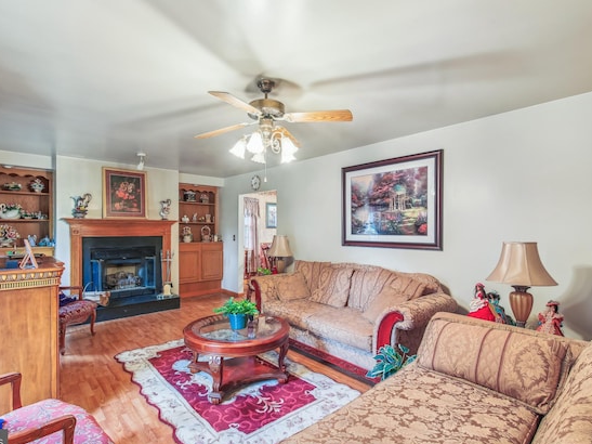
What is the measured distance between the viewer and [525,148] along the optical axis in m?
2.74

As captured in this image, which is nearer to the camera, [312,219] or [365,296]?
[365,296]

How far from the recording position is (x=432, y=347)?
2003 mm

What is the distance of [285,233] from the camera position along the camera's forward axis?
488 centimetres

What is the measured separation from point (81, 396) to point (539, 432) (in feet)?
9.72

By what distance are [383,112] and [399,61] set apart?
2.75 feet

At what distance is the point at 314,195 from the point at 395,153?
4.20 ft

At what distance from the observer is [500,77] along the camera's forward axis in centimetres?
216

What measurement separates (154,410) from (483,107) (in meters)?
3.55

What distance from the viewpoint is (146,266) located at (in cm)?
515

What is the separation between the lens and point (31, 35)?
1538 millimetres

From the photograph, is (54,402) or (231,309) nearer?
(54,402)

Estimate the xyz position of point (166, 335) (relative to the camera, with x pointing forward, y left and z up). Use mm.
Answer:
(3852, 1652, -1433)

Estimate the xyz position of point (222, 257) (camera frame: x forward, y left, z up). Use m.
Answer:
(6.27, 1.51, -0.72)

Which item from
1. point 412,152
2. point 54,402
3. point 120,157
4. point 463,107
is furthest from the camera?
point 120,157

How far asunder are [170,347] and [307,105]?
9.67 feet

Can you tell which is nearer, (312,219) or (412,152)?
(412,152)

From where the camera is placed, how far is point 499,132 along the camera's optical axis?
2.87 m

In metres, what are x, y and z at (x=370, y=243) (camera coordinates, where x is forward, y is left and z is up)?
(3.77, -0.88, -0.25)

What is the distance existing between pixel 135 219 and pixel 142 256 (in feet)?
2.03

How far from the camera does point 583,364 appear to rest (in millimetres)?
1445

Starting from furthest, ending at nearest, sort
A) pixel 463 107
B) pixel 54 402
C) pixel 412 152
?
pixel 412 152, pixel 463 107, pixel 54 402

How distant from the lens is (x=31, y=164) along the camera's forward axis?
13.8ft
